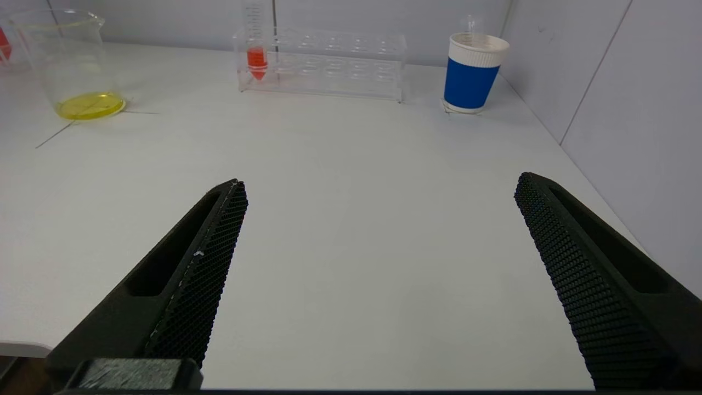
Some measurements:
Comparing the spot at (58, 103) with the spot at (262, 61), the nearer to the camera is the spot at (58, 103).
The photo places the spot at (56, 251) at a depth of 267 mm.
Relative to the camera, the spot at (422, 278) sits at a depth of 270 mm.
